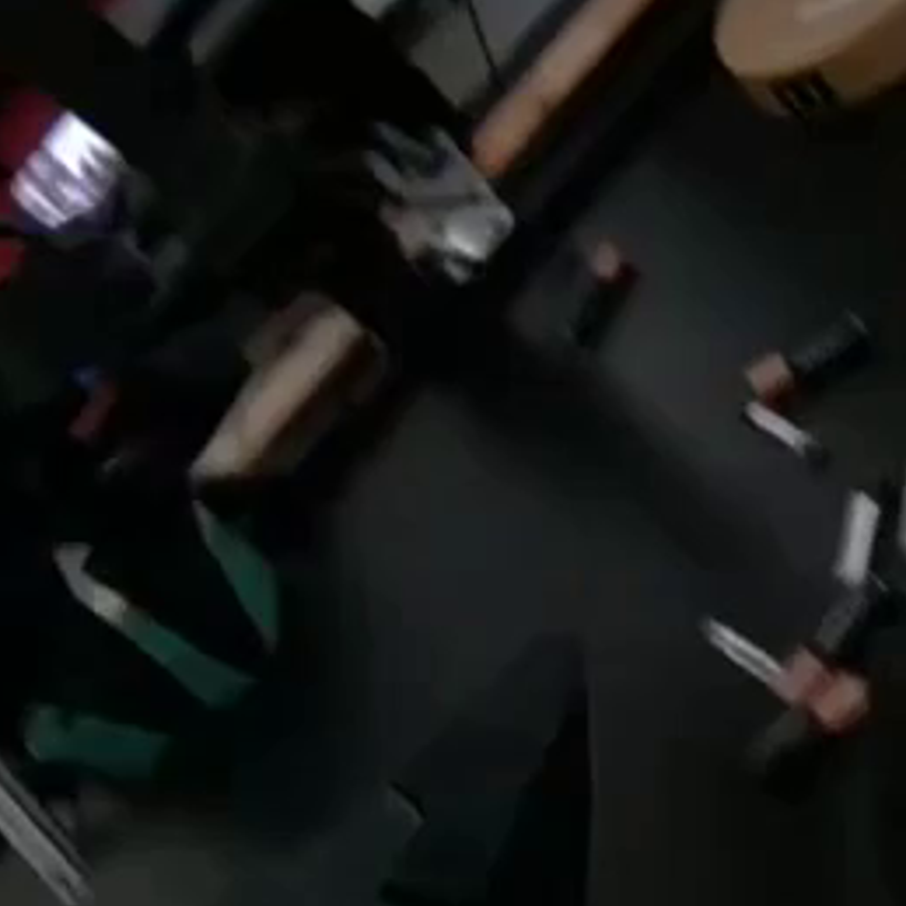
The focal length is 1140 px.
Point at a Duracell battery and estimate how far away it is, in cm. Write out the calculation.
Pixel: (788, 372)
Opposite edges: (753, 392), (868, 334)
Size in the image = √((868 - 753)² + (392 - 334)²) = 129 px
True size ≈ 5.0 cm
Distance from the camera = focal length × true size / size in the image = 1140 × 5.0 / 129 = 44.2 cm
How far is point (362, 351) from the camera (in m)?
0.72
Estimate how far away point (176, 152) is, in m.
0.57
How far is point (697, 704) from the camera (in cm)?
40.9
